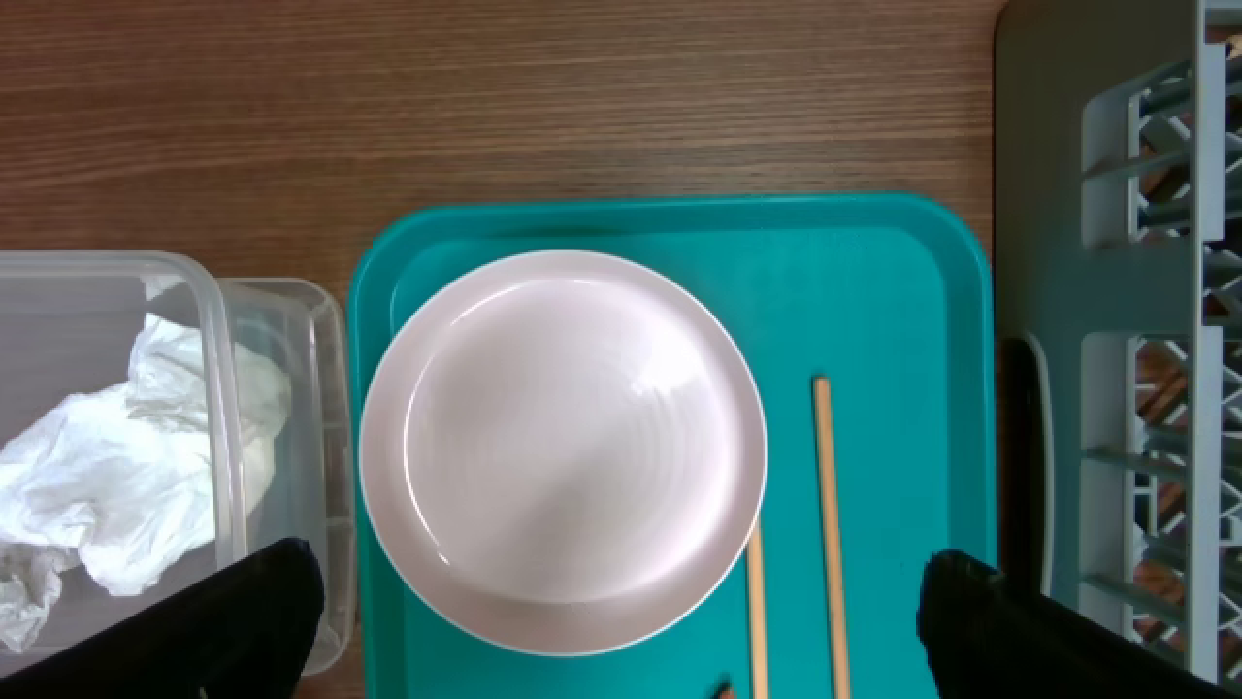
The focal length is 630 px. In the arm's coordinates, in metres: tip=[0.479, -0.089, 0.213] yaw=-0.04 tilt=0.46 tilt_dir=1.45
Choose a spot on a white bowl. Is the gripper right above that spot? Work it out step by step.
White bowl: at (563, 447)
Spot straight below the gripper: (605, 420)
Error right in the image ≈ -0.020 m
Error up in the image ≈ -0.013 m
Image right, in the arm's axes = (cos(yaw), sin(yaw)) = (cos(-0.04), sin(-0.04)) = (0.999, -0.040)
Image up, in the arm's axes = (-sin(yaw), cos(yaw)) = (0.040, 0.999)
Move = error right × image right + error up × image up = -0.020 × (0.999, -0.040) + (-0.013) × (0.040, 0.999) = (-0.021, -0.012) m
New position = tip + move = (0.479, -0.089) + (-0.021, -0.012) = (0.458, -0.101) m
Length of the move = √((-0.021)² + (-0.012)²) = 0.024 m
Lined up (within 0.02 m)? 0.024 ≥ 0.02, so no
